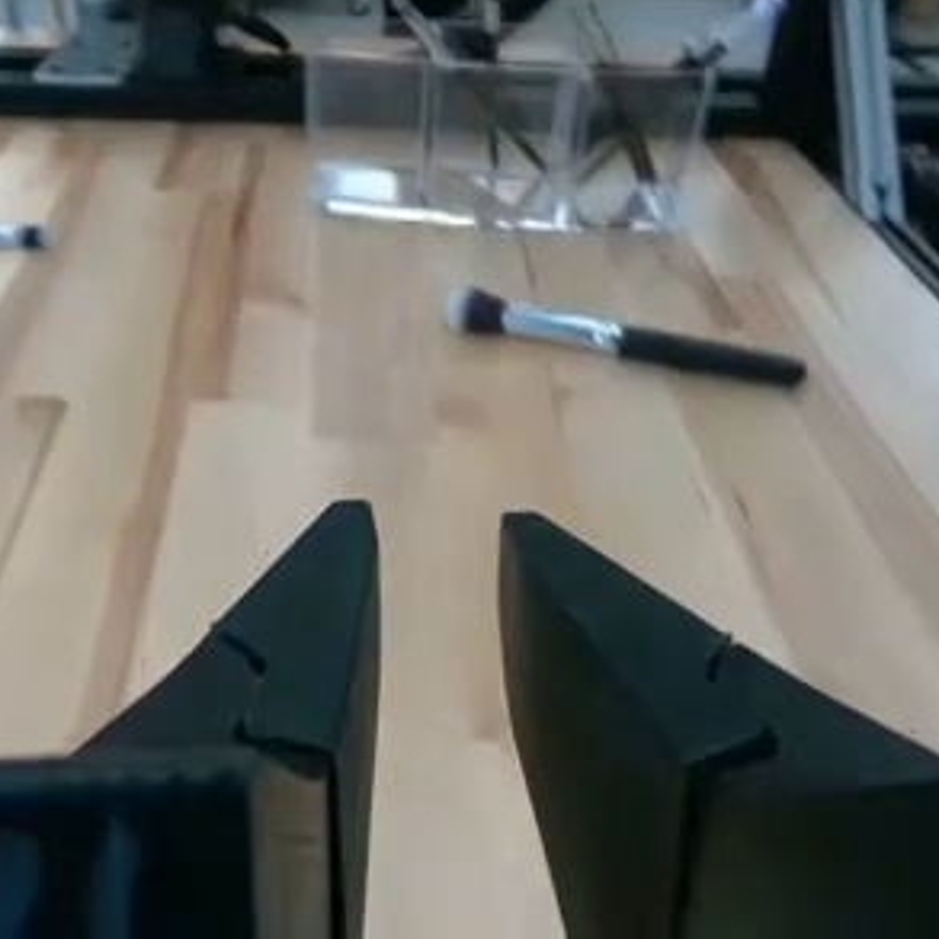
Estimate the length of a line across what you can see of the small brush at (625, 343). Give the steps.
Physical span ≈ 13.8 cm
Endpoints: (447, 305), (801, 382)
Span in pixels = sqrt((801 - 447)^2 + (382 - 305)^2) = 362 px
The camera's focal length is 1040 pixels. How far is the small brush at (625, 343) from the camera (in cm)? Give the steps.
Depth = focal length * physical span / span in pixels = 1040 * 13.8 / 362 = 39.6 cm
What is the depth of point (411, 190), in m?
0.507
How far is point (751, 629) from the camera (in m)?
0.291
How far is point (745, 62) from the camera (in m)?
0.611
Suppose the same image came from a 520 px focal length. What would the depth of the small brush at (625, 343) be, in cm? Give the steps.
Depth = focal length * physical span / span in pixels = 520 * 13.8 / 362 = 19.8 cm
